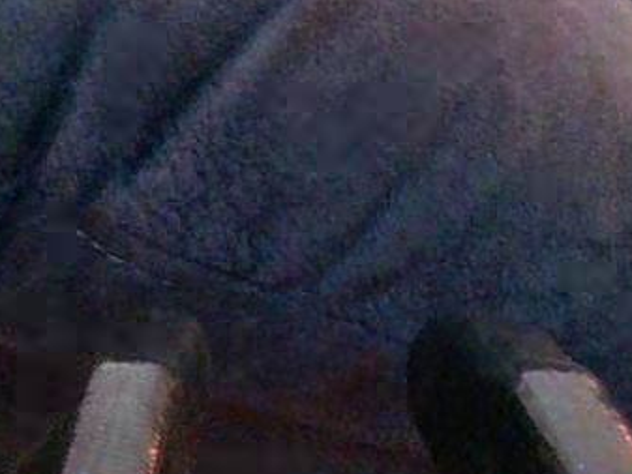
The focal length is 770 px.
Prompt: What's the camera's distance to the padded armrest seen at 278,145? Use cm.
Response: 13.4

Prompt: I'd like the distance from the camera to pixel 222,145. Use cm.
Response: 13.2

Prompt: Which is closer to where the photo was taken from, pixel 60,355 or pixel 139,401?
Response: pixel 139,401

Prompt: Work out how far pixel 567,456 is from the camera's viewpoint. Use cm.
Response: 6.6

Prompt: depth of pixel 235,79
Use cm.
Response: 13.2

Prompt: i need the depth for pixel 437,188
Use cm.
Response: 14.0

Prompt: Range to pixel 548,268? Use cm.
Response: 14.7

